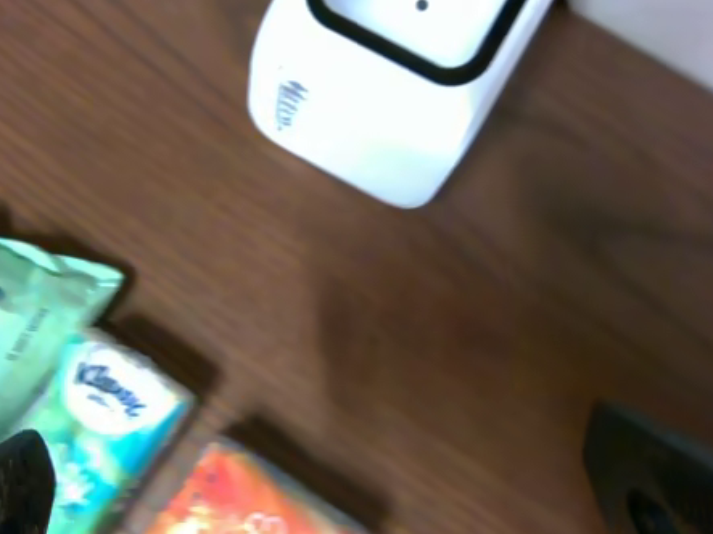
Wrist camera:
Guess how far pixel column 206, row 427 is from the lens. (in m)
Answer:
0.208 metres
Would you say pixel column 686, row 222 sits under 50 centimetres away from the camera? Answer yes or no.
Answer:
yes
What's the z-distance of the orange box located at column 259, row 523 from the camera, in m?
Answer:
0.176 metres
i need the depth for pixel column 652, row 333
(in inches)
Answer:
9.8 inches
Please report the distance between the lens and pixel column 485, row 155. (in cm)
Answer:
25.8 centimetres
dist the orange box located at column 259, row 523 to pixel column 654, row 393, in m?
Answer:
0.179 metres
